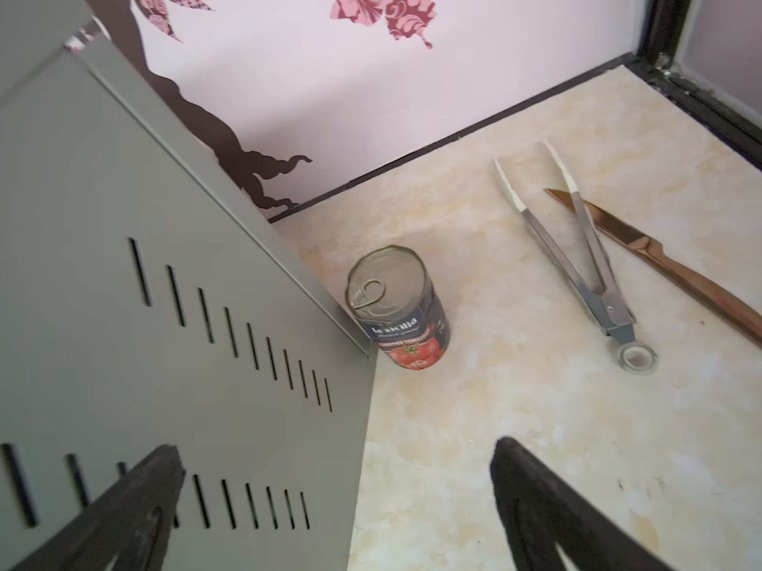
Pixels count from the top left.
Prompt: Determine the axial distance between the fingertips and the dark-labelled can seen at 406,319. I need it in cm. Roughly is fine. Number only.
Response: 15

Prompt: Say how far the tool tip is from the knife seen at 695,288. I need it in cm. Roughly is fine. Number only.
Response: 34

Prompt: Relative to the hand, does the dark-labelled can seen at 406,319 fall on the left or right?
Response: right

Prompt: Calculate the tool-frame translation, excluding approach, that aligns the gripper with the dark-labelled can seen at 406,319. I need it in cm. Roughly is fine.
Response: right by 6, down by 6

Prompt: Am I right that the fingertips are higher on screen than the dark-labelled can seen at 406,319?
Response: no

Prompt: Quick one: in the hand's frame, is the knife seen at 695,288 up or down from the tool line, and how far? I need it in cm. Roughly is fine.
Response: down by 4

